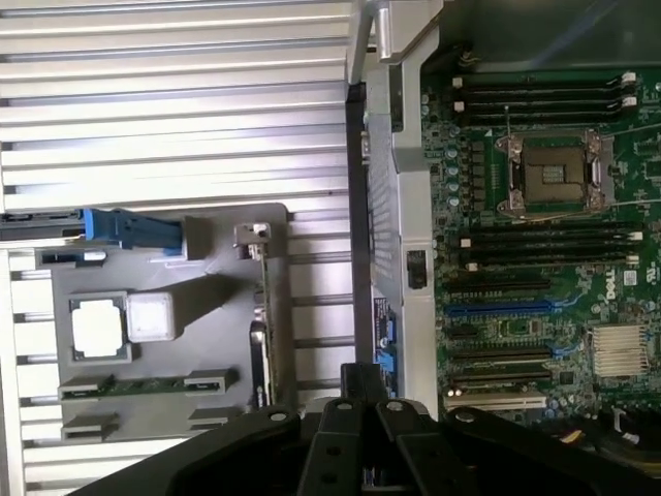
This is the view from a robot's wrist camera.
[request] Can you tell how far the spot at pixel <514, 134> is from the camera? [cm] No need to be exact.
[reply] I'd say 35 cm.
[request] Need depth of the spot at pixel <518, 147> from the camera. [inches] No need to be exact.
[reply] 14 in or so.
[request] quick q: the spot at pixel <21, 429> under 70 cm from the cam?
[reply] yep
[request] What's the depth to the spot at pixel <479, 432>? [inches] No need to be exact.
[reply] Close to 4 in.
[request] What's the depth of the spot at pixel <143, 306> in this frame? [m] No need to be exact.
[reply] Its depth is about 0.23 m.
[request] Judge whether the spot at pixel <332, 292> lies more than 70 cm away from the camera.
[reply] nope
